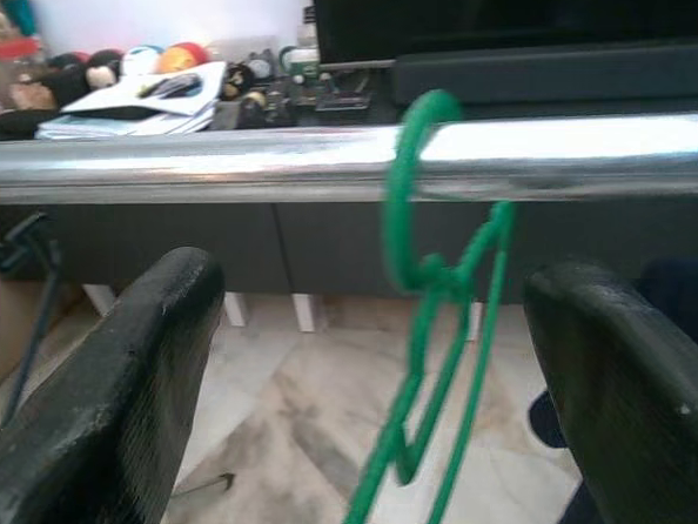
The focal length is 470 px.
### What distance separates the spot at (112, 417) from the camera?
5.6 centimeters.

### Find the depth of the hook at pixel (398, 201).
11.1 centimeters.

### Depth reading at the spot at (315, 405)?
101.6 centimeters.

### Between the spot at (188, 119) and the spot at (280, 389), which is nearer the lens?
The spot at (188, 119).

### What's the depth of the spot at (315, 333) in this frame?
118.4 centimeters.

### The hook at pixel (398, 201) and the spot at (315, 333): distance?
109.4 centimeters.

